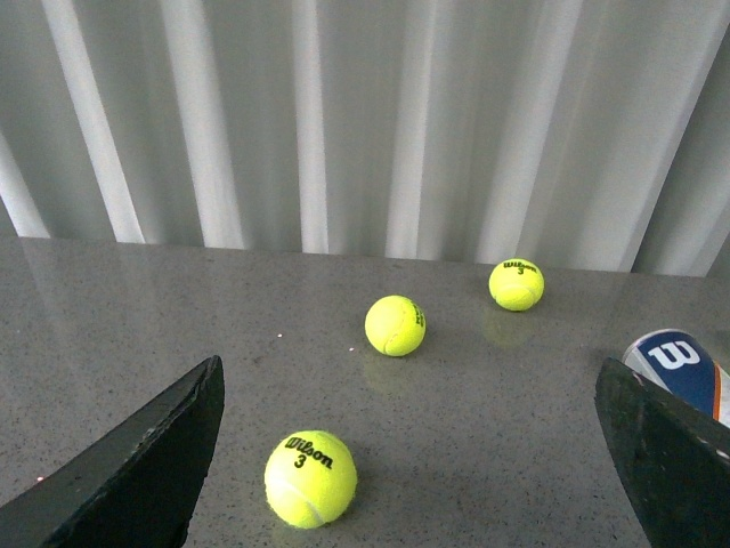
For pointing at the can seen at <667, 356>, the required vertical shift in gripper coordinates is down.
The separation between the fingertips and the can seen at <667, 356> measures 0.361m.
